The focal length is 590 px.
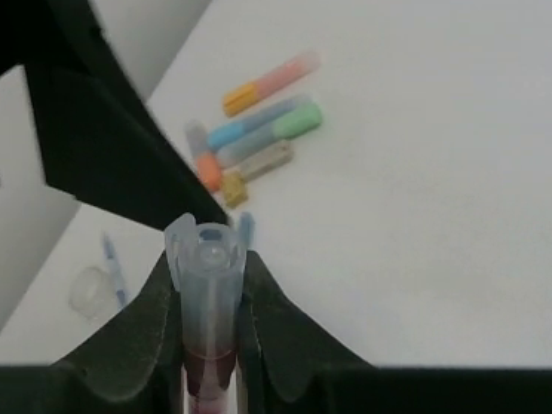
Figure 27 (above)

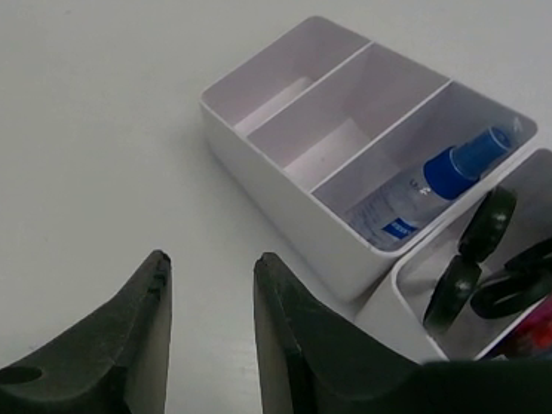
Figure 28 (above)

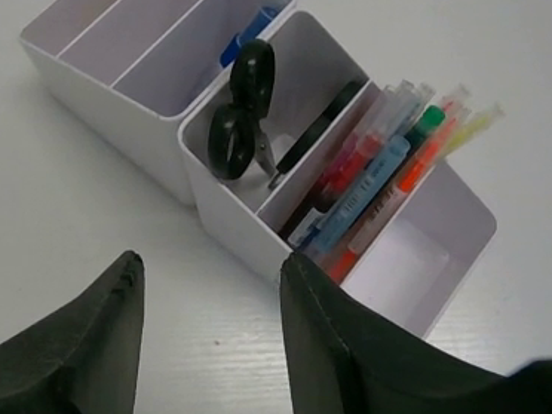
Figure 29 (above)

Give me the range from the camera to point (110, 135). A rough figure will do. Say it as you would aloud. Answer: thirty-six centimetres
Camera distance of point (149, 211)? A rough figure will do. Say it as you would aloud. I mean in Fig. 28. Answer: thirty-eight centimetres
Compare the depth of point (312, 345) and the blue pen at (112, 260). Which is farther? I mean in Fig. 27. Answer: the blue pen at (112, 260)
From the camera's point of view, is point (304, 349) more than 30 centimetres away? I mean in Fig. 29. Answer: no
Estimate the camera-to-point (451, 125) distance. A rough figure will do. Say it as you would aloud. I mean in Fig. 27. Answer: forty-six centimetres
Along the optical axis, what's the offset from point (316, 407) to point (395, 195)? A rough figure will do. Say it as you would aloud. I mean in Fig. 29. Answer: twenty-one centimetres
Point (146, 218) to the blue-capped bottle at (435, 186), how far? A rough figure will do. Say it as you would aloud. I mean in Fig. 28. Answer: nineteen centimetres
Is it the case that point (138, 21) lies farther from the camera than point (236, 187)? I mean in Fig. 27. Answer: yes
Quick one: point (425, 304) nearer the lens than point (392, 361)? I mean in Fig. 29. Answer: no
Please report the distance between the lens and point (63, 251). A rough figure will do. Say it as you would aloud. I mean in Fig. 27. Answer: sixty-nine centimetres
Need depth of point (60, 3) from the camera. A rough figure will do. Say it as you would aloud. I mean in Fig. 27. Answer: seventeen centimetres
